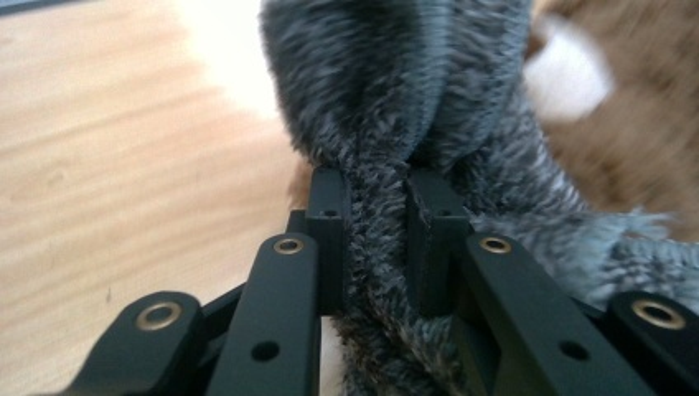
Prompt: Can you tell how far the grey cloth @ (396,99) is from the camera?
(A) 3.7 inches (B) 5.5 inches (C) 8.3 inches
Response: A

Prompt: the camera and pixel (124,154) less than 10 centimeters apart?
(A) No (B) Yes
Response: A

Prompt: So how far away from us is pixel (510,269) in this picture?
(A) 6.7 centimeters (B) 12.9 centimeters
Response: A

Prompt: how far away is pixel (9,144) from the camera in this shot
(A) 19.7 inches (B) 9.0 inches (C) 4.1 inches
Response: B

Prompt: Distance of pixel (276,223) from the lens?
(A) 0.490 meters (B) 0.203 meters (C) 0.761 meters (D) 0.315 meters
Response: B

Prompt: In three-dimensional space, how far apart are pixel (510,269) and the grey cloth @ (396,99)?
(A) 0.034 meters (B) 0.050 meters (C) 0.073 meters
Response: B

